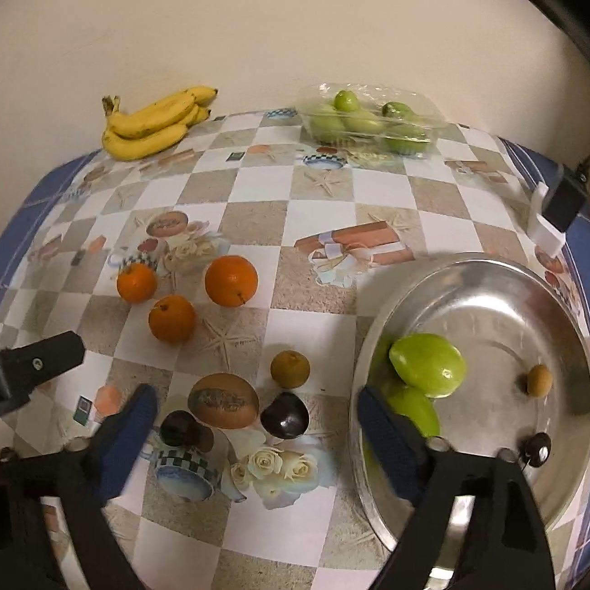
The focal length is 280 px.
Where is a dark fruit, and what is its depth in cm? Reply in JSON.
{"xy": [284, 419], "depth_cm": 15.6}
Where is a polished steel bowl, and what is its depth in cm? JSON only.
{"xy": [449, 296], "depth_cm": 17.5}
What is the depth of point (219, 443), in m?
0.175
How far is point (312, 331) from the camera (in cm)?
19.9
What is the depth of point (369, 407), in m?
0.097
